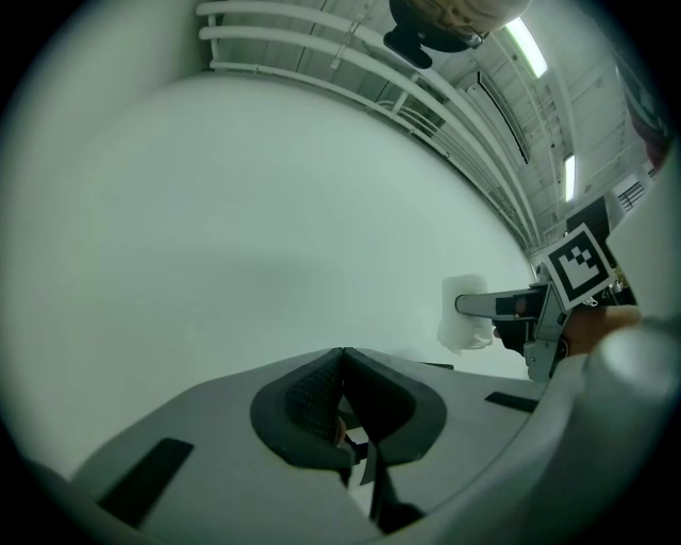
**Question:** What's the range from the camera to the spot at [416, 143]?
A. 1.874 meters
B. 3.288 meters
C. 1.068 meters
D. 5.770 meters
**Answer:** C.

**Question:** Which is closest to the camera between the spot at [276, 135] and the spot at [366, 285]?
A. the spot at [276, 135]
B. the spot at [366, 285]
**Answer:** B.

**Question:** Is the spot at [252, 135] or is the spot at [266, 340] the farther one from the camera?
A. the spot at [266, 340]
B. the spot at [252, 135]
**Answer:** B.

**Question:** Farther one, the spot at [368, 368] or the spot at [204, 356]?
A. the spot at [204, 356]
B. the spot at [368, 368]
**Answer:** A.

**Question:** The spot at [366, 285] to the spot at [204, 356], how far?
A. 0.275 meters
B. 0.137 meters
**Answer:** A.

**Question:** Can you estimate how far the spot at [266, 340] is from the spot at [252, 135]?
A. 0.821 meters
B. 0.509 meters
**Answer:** B.

